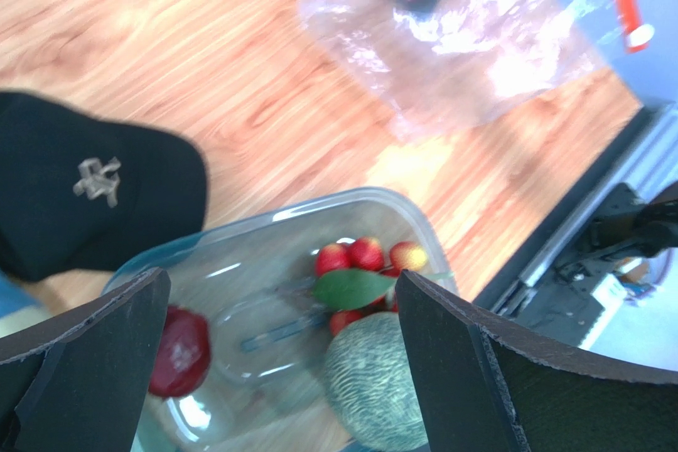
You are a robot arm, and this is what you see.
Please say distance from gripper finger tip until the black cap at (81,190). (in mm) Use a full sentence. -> Measured at the fingertips, my distance to the black cap at (81,190) is 290 millimetres.
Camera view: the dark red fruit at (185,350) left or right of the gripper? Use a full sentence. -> In the photo, the dark red fruit at (185,350) is found to the left of the gripper.
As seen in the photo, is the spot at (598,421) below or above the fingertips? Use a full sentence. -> In the photo, the spot at (598,421) is below the fingertips.
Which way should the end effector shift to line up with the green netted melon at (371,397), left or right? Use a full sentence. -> From the hand's current position, the green netted melon at (371,397) is to the right.
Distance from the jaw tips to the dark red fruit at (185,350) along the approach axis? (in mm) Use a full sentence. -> The forward offset of the dark red fruit at (185,350) from the gripper's fingertips along the gripper's axis is 77 millimetres.
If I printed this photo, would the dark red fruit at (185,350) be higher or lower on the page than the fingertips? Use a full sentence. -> In the photo, the dark red fruit at (185,350) appears lower than the fingertips.
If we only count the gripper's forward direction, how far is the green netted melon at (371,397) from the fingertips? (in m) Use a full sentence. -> The approach-axis offset between the TCP and the green netted melon at (371,397) is 0.027 metres.
